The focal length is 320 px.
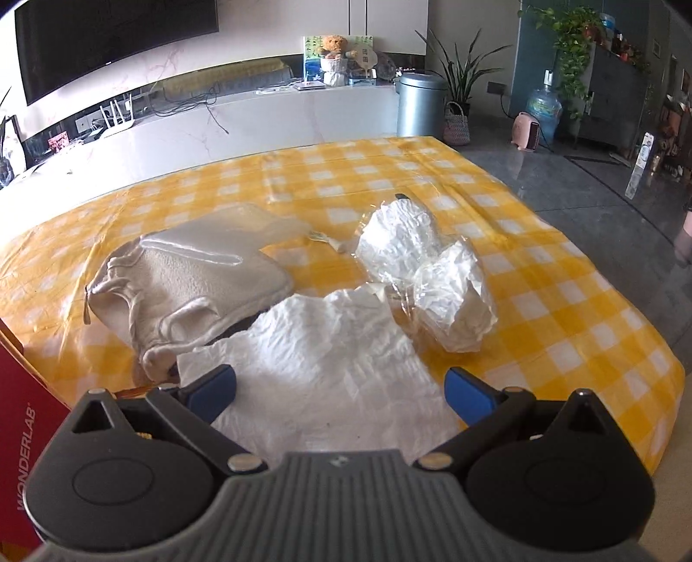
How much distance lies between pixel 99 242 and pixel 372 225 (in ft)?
1.09

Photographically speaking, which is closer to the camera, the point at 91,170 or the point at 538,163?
the point at 91,170

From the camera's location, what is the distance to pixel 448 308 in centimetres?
17.9

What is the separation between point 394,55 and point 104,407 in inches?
80.20

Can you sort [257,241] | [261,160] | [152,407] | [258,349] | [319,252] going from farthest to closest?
1. [261,160]
2. [319,252]
3. [257,241]
4. [258,349]
5. [152,407]

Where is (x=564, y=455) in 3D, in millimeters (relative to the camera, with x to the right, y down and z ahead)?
(46, 34, 49)

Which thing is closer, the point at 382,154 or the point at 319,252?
the point at 319,252

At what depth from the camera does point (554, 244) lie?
0.31m

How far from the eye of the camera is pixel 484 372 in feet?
0.67

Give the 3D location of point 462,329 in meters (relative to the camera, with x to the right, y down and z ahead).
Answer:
(0.073, 0.023, 0.185)

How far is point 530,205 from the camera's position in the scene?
117.1cm

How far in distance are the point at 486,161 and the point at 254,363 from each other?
67.50 inches

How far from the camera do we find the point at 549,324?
229 millimetres

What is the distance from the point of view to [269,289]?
0.20 metres

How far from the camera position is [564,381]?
19.1 cm

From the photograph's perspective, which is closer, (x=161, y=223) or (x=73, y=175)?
(x=161, y=223)

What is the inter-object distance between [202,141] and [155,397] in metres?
1.62

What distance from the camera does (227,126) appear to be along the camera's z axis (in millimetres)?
1353

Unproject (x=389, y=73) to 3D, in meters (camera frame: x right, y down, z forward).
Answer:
(0.267, -1.214, 1.496)

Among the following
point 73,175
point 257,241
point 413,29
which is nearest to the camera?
point 257,241

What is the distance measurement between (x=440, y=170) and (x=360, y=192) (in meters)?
0.14

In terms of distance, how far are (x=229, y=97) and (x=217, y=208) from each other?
1.39m

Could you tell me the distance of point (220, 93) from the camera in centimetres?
141.6
